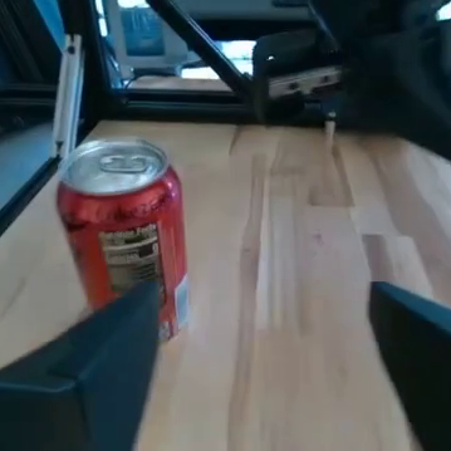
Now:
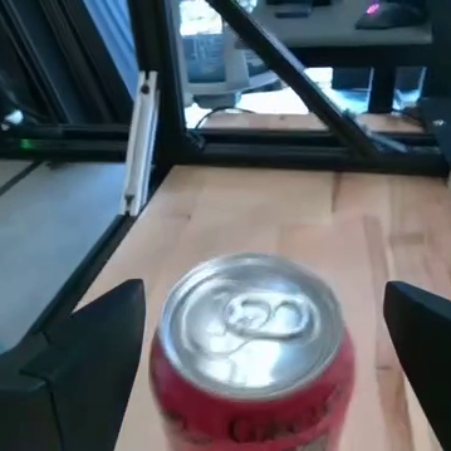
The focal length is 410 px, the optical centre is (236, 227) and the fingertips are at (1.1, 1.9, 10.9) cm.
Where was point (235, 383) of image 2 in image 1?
[101, 189]
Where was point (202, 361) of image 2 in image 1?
[85, 182]
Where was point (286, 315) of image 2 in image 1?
[136, 164]
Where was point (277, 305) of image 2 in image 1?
[132, 160]
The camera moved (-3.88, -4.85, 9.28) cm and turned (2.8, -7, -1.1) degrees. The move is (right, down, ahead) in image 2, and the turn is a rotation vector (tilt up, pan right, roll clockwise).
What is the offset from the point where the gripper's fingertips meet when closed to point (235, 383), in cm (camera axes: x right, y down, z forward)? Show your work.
Same point in image 1: (101, 189)
Lens distortion: small
Without the rotation = (101, 189) rotated by (-2.8, 7, 1.1) degrees = (156, 208)
Parallax in y = 208 - 383 = -175 px
Pixels from centre = 208 - 227 = -19 px
Depth = (focal length * move down - pixels from centre * move ahead) / parallax = (410 * (-4.85) - (-19) * 9.28) / (-175) = (-1988.5 - (-176.32)) / (-175) = -1812.18 / (-175) = 10.4 cm
Right of the camera = (x - centre x) * depth / focal length = (235 - 236) * 10.4 / 410 = 0.0 cm
Down from the camera = (y - centre y) * depth / focal length = (383 - 227) * 10.4 / 410 = 4.0 cm
From the fingertips = (right, down, depth) - fingertips = (0.0, 4.0, 10.4) - (1.1, 1.9, 10.9) = (-1.1, 2.1, -0.5) cm
If I closed now, would that point be between the fingertips? maybe
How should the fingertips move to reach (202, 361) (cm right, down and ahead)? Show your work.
Same point in image 1: (85, 182)
Lens distortion: small
Without the rotation = (85, 182) rotated by (-2.8, 7, 1.1) degrees = (141, 201)
Parallax in y = 201 - 361 = -160 px
Pixels from centre = 201 - 227 = -26 px
Depth = (focal length * move down - pixels from centre * move ahead) / parallax = (410 * (-4.85) - (-26) * 9.28) / (-160) = (-1988.5 - (-241.28)) / (-160) = -1747.22 / (-160) = 10.9 cm
Right of the camera = (x - centre x) * depth / focal length = (202 - 236) * 10.9 / 410 = -0.9 cm
Down from the camera = (y - centre y) * depth / focal length = (361 - 227) * 10.9 / 410 = 3.6 cm
From the fingertips = (right, down, depth) - fingertips = (-0.9, 3.6, 10.9) - (1.1, 1.9, 10.9) = (-2.0, 1.7, 0.0) cm
If I closed now, would that point be between the fingertips? maybe
